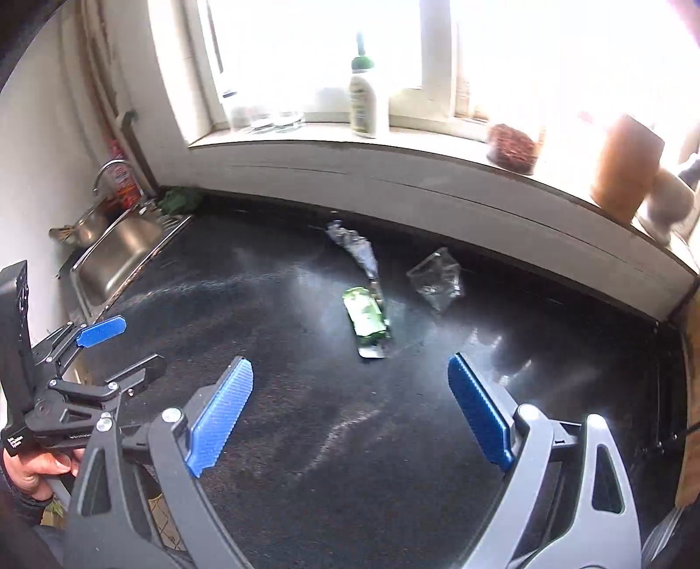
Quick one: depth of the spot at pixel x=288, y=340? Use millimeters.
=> About 355 mm.
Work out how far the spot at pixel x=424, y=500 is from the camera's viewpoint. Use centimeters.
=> About 21.1 cm.
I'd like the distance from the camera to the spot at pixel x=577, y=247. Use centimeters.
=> About 28.3 cm.
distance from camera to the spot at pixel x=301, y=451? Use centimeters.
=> About 25.9 cm.
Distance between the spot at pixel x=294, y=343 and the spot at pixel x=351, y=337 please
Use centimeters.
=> About 7.7 cm.
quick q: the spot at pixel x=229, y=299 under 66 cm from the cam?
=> Yes.
